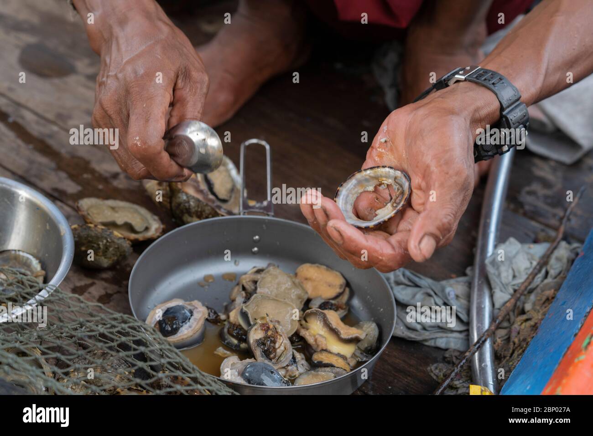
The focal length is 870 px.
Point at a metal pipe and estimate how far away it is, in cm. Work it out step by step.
Location: (480, 277)
Edges: (476, 384), (498, 156)
Apparent size = sqrt((498 - 476)**2 + (384 - 156)**2) = 229 px
Physical size ~ 16.6 cm
Distance = focal length * physical size / apparent size = 870 * 16.6 / 229 = 63.1 cm
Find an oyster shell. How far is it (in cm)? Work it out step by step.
Location: (121, 218)
Edges: (76, 203), (162, 231)
Apparent size = sqrt((162 - 76)**2 + (231 - 203)**2) = 90 px
Physical size ~ 6.6 cm
Distance = focal length * physical size / apparent size = 870 * 6.6 / 90 = 63.8 cm
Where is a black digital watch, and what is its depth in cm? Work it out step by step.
Location: (507, 109)
Edges: (462, 69), (515, 144)
Apparent size = sqrt((515 - 462)**2 + (144 - 69)**2) = 92 px
Physical size ~ 6.0 cm
Distance = focal length * physical size / apparent size = 870 * 6.0 / 92 = 56.7 cm
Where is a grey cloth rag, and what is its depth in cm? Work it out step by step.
Location: (458, 292)
Edges: (396, 321), (579, 248)
Apparent size = sqrt((579 - 396)**2 + (321 - 248)**2) = 197 px
Physical size ~ 13.9 cm
Distance = focal length * physical size / apparent size = 870 * 13.9 / 197 = 61.4 cm
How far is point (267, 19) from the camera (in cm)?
80.4
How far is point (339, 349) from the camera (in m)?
0.54
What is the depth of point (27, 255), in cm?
57.4
